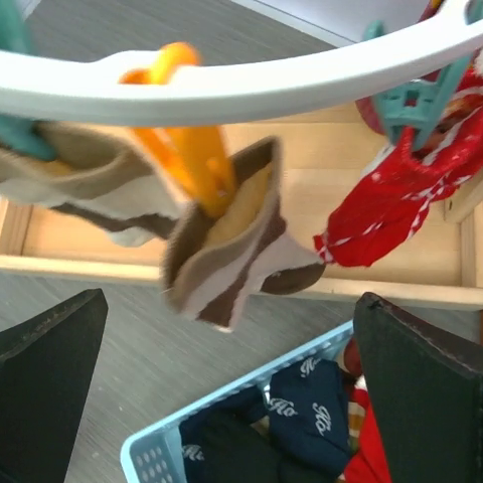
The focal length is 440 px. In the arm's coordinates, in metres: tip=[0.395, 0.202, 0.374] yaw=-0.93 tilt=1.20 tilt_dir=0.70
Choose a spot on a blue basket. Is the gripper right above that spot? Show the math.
Blue basket: pixel (152, 450)
Where the gripper would land: (280, 361)
Gap right in the picture ~ -0.133 m
Gap up in the picture ~ -0.089 m
Picture right, in the arm's axes = (cos(yaw), sin(yaw)) = (cos(-0.93), sin(-0.93)) = (0.598, -0.802)
Picture up, in the arm's axes = (-sin(yaw), cos(yaw)) = (0.802, 0.598)
Move = gap right * picture right + gap up * picture up = -0.133 * (0.598, -0.802) + (-0.089) * (0.802, 0.598) = (-0.151, 0.053) m
Target = tip + move = (0.395, 0.202) + (-0.151, 0.053) = (0.244, 0.255) m
Length of the move = sqrt((-0.151)**2 + 0.053**2) = 0.160 m
Lined up (within 0.02 m)? 0.160 >= 0.02, so no
